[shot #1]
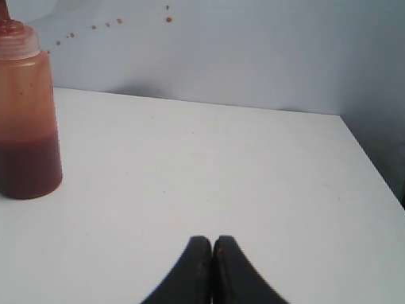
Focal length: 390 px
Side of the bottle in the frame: left.
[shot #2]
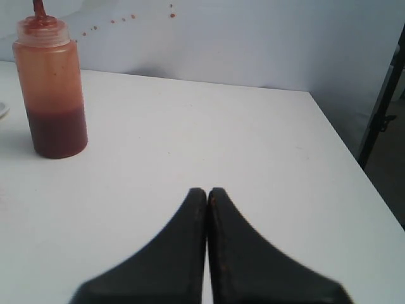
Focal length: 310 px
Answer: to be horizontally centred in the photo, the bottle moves right.
